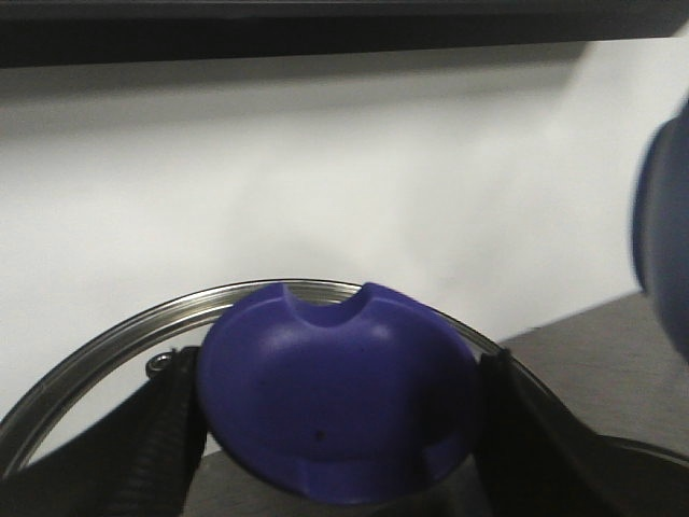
Q: Guess how far the spot at pixel [497, 215] is from the lens. (Unit: meters)
A: about 0.458 meters
Q: How much more remote from the camera is the spot at pixel [500, 123] than the spot at pixel [545, 421] (meters)?
A: about 0.332 meters
Q: Tell me how far into the scene the spot at pixel [19, 396] sits, measured from the camera. (Unit: meters)
A: about 0.308 meters
